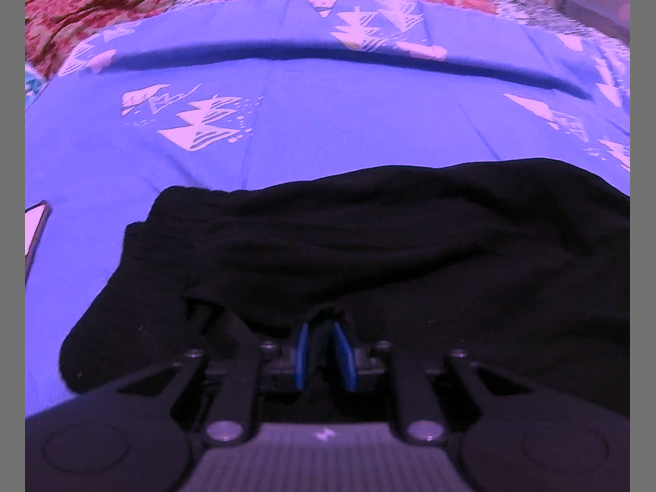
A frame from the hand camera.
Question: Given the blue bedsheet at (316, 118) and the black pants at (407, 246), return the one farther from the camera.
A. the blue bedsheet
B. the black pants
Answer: A

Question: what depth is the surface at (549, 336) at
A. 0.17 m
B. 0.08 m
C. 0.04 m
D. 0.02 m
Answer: A

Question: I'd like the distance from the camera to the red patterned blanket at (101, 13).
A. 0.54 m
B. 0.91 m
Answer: A

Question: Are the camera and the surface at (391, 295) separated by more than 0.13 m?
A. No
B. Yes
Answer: B

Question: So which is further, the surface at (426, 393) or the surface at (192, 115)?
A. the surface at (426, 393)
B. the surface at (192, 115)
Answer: B

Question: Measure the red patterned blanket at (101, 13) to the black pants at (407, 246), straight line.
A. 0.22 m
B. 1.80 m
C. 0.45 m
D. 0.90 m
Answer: D

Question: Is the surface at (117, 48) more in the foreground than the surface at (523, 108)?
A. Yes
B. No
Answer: B

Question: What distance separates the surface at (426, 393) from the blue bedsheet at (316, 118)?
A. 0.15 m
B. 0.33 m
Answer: B

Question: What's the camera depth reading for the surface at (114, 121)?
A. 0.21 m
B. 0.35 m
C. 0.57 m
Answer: B

